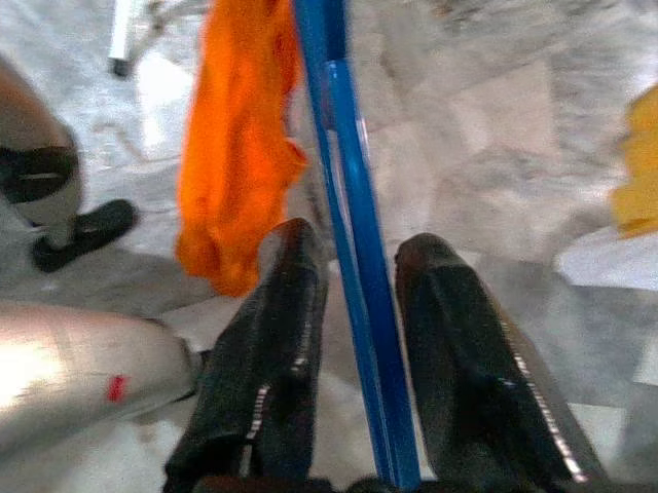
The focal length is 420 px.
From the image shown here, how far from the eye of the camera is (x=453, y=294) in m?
0.07

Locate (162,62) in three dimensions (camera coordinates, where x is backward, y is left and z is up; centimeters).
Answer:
(-89.6, 36.8, 39.3)

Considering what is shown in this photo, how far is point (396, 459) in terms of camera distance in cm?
9.4

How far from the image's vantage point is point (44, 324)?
0.673 feet

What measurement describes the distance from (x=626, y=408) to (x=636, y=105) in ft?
2.19

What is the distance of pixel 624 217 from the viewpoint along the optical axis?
86.5 cm

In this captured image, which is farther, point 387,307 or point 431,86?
point 431,86

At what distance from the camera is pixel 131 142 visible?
0.83 metres

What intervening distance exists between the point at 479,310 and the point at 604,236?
101.5 centimetres

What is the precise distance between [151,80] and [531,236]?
922 mm

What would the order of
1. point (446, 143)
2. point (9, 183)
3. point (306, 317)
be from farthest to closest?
1. point (446, 143)
2. point (9, 183)
3. point (306, 317)

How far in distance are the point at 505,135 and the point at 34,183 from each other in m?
1.00

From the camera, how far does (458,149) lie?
100.6cm

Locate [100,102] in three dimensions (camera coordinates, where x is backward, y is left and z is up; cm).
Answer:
(-83.8, 47.2, 28.6)

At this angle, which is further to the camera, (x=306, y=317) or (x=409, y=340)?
(x=409, y=340)

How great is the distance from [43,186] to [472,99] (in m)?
0.97

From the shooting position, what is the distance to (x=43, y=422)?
0.19 m

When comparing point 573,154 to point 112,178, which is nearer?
point 112,178

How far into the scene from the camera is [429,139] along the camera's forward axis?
994 millimetres

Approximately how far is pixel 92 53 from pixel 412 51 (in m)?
0.75

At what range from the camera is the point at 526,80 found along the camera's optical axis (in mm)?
1135

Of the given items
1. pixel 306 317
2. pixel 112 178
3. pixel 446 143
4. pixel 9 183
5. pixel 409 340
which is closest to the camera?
pixel 306 317

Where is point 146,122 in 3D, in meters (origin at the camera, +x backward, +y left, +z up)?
(-0.847, 0.381, 0.247)
